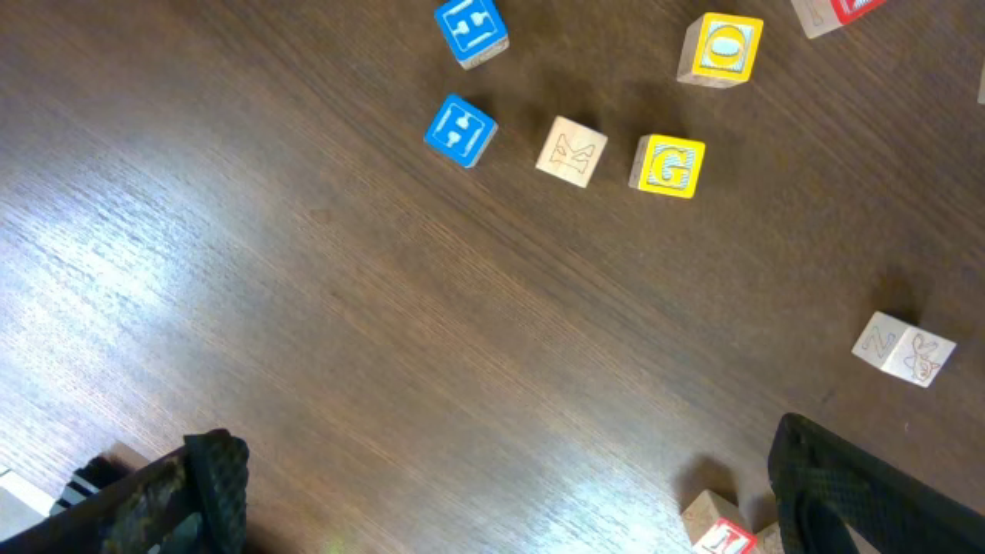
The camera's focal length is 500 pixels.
> Reading this photo left to right like a line of text, which comes first, the plain wood-coloured block near (898, 347) or the wooden cube near (576, 145)?
the wooden cube
> With image x growing to the right, if the target is the blue-faced cube near (464, 128) and the gripper is at the plain wood-coloured block near (898, 347), is the error (target x minus gripper x) positive or negative?
negative
